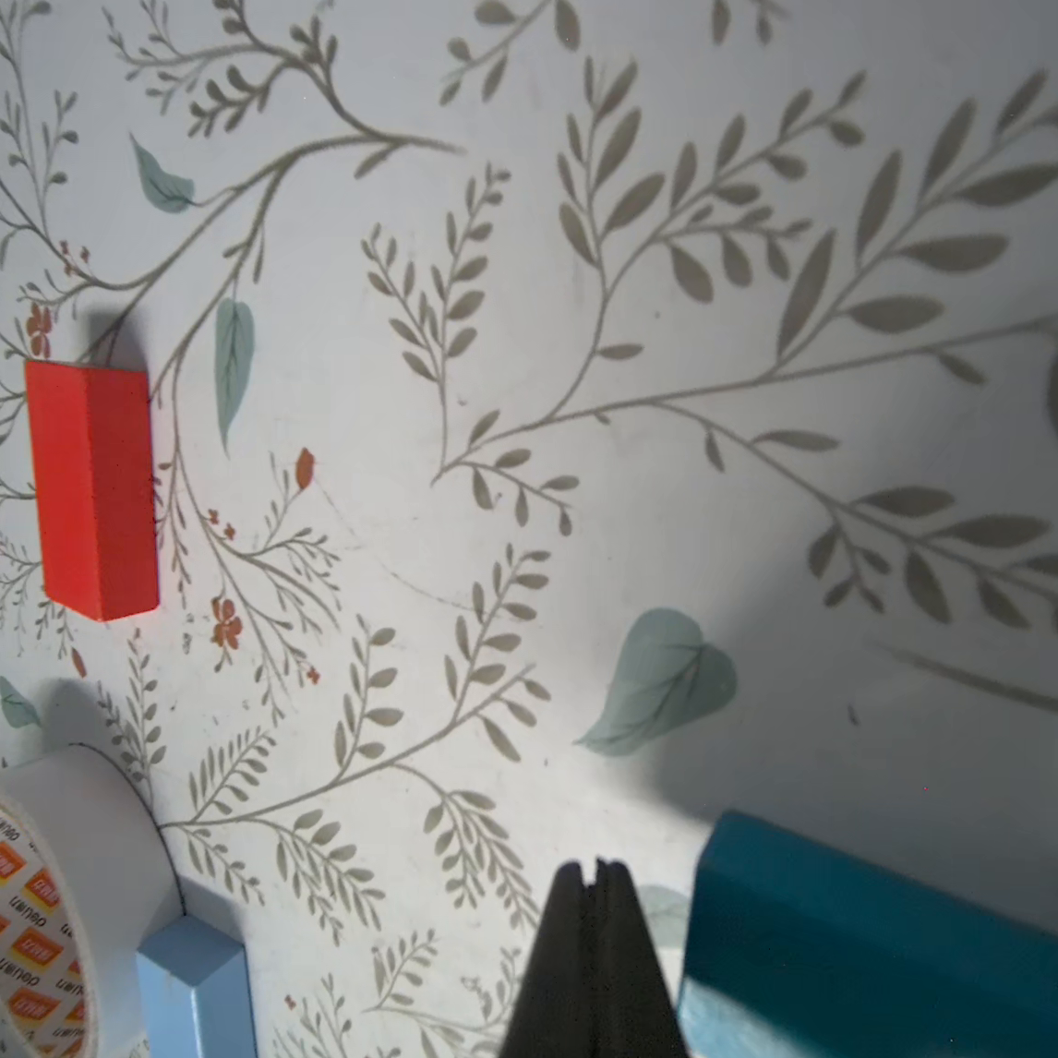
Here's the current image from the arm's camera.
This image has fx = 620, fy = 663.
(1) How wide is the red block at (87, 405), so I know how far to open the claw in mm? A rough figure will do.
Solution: Around 30 mm
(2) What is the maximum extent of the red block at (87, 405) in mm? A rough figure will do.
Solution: Around 59 mm
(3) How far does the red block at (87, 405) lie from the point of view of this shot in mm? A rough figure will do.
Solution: Around 149 mm
